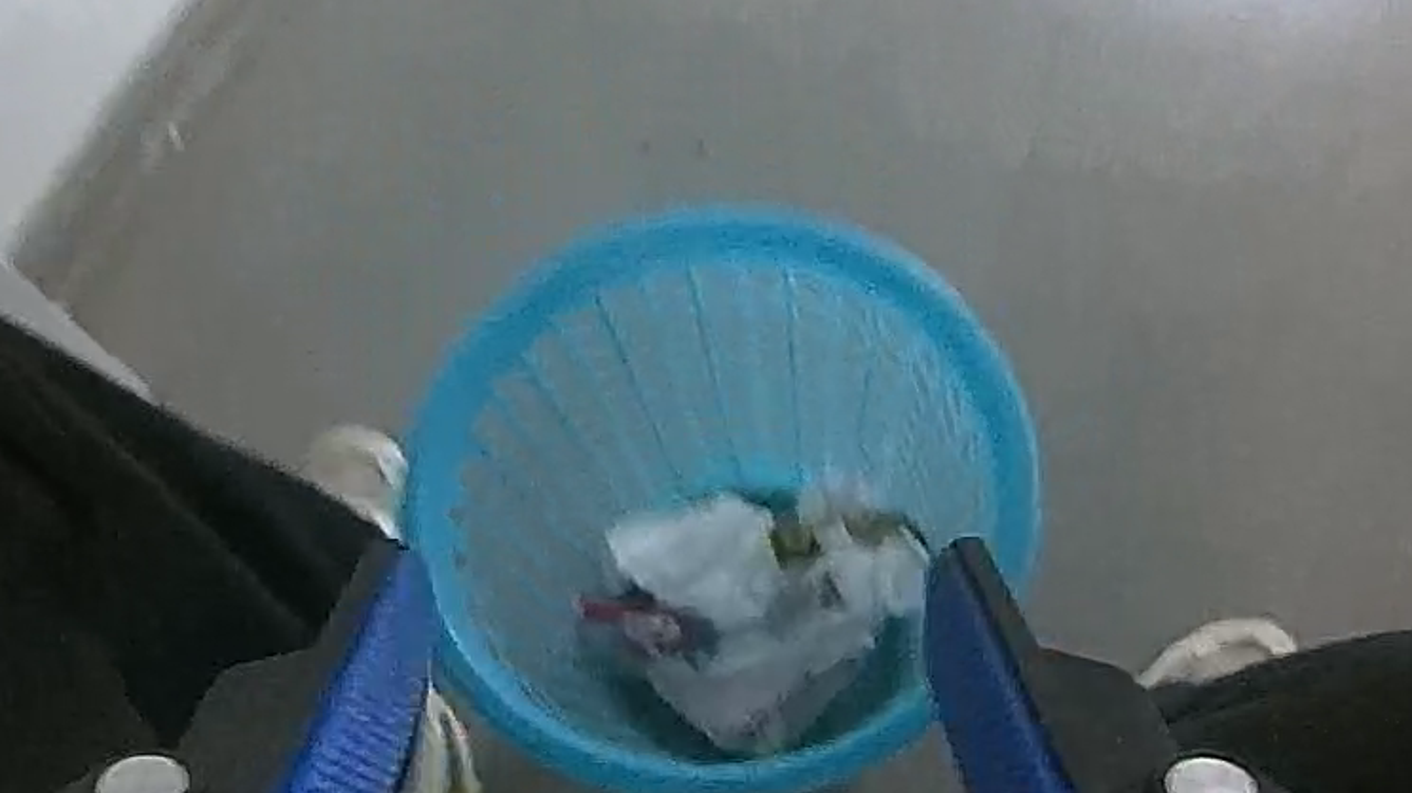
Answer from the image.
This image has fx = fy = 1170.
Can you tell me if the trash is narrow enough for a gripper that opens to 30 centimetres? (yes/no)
Yes.
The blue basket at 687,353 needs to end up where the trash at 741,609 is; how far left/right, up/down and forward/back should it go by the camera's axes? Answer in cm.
Right: 2.9 centimetres, down: 14.2 centimetres, forward: 1.2 centimetres.
